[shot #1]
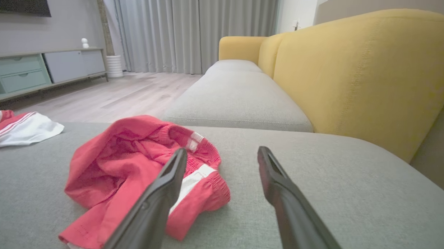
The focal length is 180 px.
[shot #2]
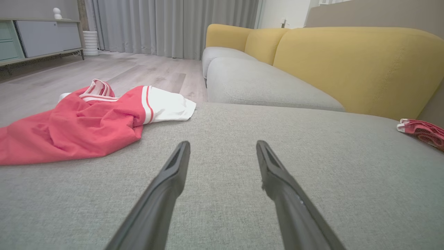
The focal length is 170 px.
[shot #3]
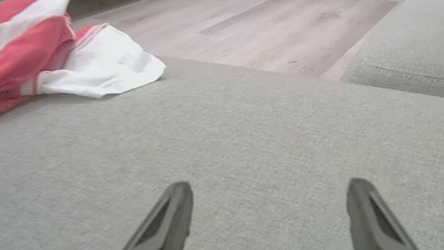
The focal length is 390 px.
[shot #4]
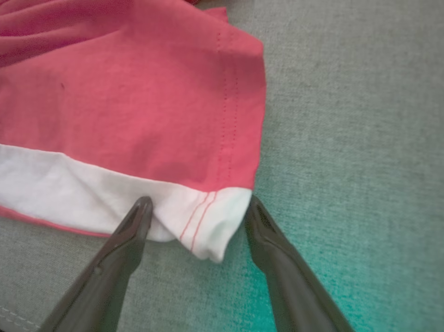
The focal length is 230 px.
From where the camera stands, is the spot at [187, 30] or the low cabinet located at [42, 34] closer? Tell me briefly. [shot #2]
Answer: Going with the low cabinet located at [42, 34].
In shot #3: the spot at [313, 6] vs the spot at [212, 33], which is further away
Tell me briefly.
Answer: Looks like the spot at [313, 6].
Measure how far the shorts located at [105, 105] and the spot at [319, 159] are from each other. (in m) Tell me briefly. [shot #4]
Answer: Roughly 0.10 m.
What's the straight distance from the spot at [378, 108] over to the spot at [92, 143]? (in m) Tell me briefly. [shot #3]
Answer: 0.23 m or so.
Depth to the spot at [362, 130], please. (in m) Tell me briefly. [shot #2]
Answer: Looks like 0.39 m.
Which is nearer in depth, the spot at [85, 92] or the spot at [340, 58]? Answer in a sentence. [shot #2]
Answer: I'd say the spot at [85, 92].
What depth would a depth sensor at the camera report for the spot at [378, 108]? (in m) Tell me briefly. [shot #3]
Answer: Somewhere near 0.32 m.
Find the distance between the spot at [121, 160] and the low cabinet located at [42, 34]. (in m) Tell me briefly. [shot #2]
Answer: About 2.48 m, straight-line.
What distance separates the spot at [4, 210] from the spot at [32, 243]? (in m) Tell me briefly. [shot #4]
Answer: Approximately 0.03 m.
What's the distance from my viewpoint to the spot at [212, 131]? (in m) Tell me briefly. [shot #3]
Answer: Approximately 0.30 m.
